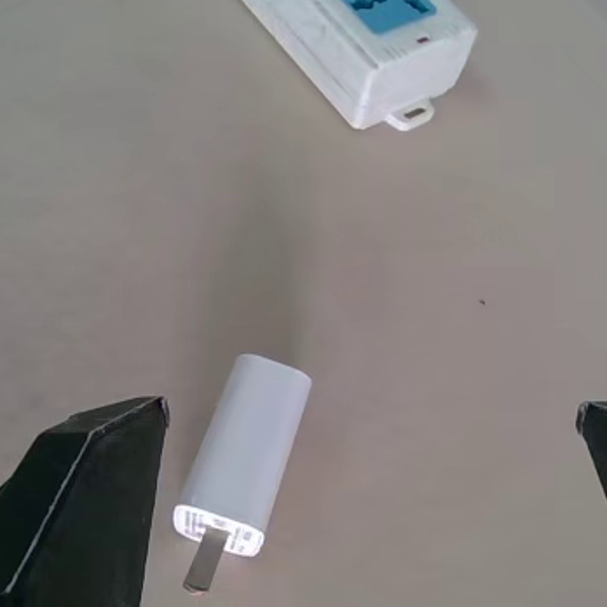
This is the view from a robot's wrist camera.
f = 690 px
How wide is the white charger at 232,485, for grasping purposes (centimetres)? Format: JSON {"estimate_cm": 2.4}
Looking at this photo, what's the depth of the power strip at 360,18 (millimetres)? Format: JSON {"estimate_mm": 263}
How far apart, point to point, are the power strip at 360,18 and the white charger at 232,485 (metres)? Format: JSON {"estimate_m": 0.186}
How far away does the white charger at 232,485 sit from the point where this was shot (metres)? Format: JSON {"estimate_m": 0.185}
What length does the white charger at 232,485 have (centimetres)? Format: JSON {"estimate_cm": 6.9}
